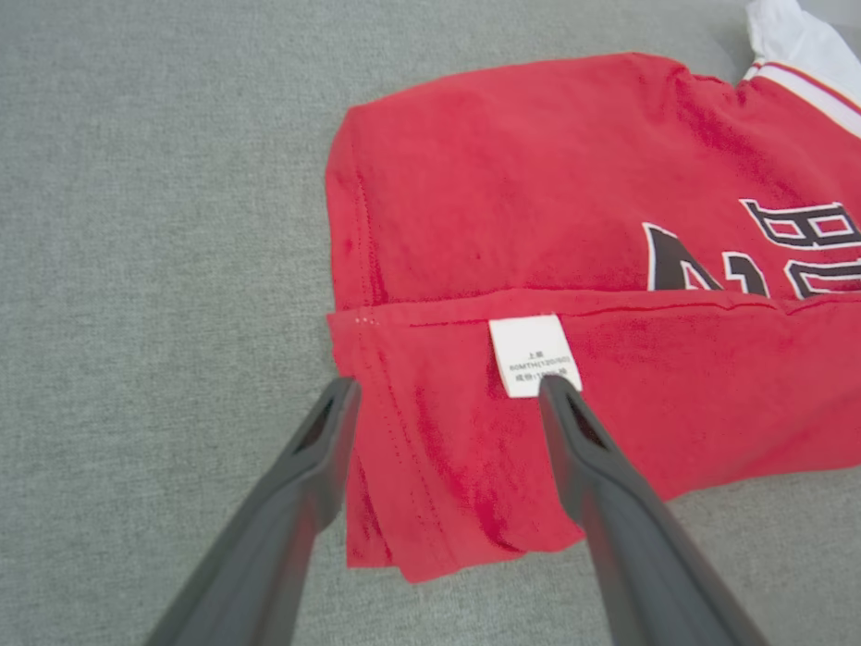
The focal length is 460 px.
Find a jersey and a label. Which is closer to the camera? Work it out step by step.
Jersey: at (512, 186), depth ≈ 19.4 cm
Label: at (533, 355), depth ≈ 16.2 cm
Depths: 16.2 < 19.4
Answer: label
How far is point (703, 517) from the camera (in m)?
0.193
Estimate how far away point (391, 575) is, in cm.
16.2
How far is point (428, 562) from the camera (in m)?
0.154
